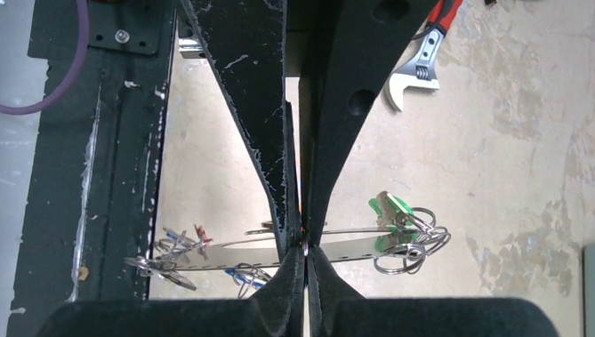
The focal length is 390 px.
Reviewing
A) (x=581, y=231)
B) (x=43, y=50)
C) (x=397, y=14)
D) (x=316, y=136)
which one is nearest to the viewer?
(x=397, y=14)

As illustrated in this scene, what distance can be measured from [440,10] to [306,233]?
0.442 meters

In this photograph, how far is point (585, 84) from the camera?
0.549 meters

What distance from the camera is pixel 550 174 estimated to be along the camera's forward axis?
1.687 ft

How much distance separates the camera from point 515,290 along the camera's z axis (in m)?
0.479

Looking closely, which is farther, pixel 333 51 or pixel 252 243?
pixel 252 243

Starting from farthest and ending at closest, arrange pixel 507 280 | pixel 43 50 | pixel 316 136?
1. pixel 507 280
2. pixel 43 50
3. pixel 316 136

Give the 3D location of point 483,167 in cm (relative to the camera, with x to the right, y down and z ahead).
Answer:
(24.1, -0.1, 48.9)

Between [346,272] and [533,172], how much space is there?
297 millimetres

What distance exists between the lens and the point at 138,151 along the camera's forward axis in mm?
394

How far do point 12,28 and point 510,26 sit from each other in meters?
0.596

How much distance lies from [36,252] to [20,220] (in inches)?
1.28

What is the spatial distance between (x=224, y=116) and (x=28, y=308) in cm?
25.3

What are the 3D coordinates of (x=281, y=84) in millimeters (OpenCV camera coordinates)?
(-4, -22, 101)

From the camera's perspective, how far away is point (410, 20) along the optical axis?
0.276 ft

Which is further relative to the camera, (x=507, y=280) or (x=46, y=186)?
(x=507, y=280)

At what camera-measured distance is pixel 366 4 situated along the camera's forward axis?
0.079 meters

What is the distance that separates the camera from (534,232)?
497 mm

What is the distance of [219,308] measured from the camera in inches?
1.35

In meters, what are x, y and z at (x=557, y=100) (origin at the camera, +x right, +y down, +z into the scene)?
(0.371, -0.096, 0.532)

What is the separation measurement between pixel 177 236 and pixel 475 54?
1.434 feet

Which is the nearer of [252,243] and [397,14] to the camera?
[397,14]

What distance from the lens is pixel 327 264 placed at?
11.1 centimetres
